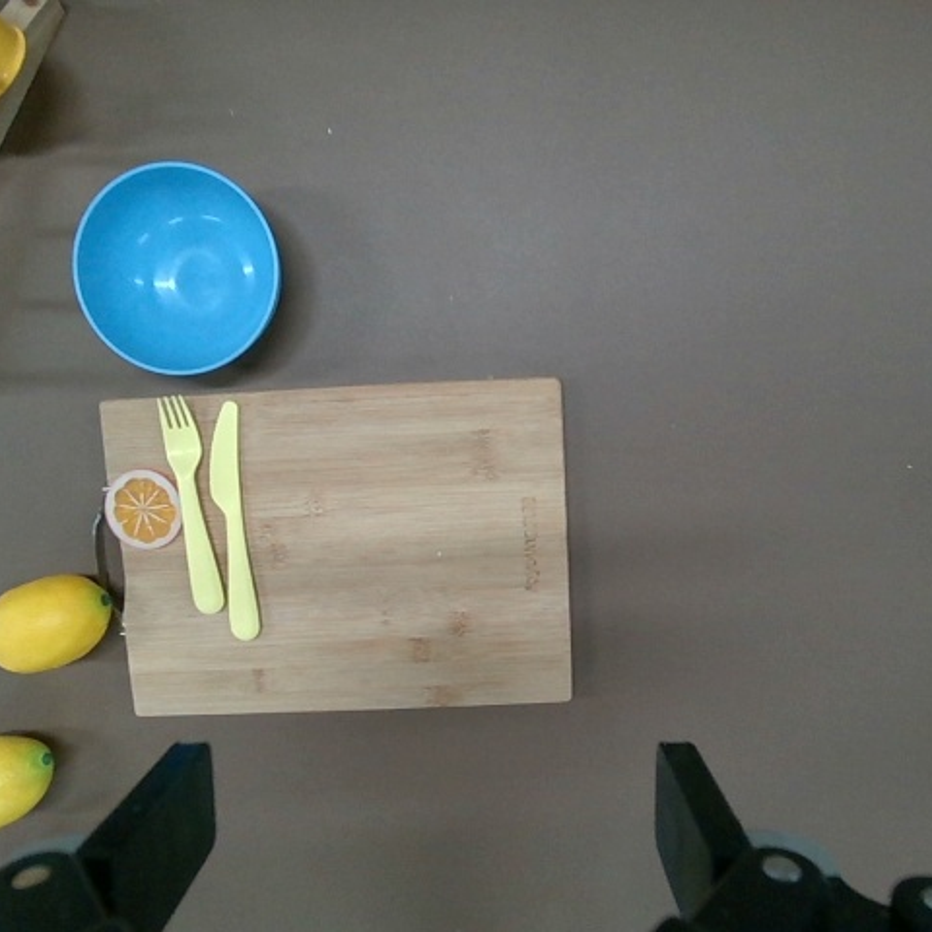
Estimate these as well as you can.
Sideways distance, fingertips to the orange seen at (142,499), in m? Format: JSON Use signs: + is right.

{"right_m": -0.236}

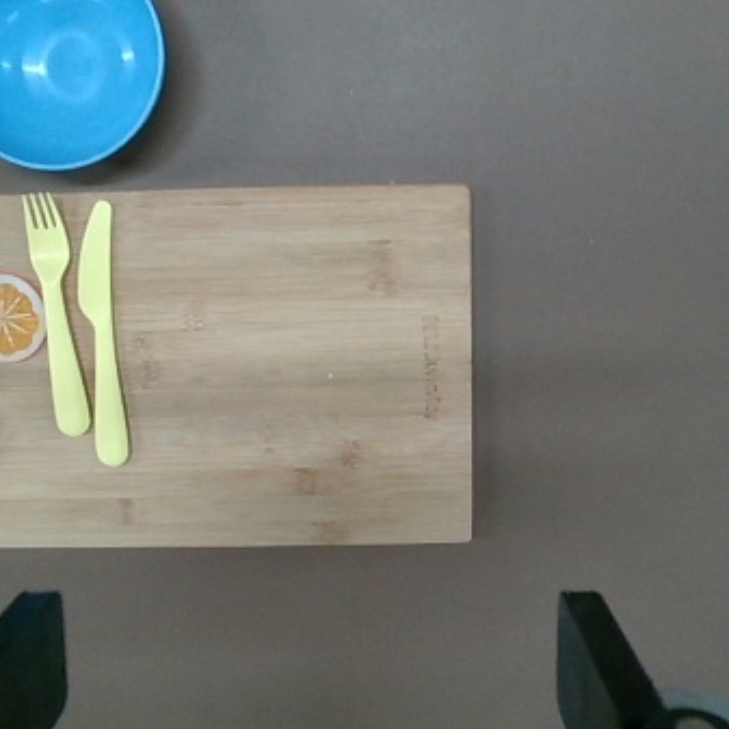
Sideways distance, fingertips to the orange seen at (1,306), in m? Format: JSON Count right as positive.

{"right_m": -0.227}

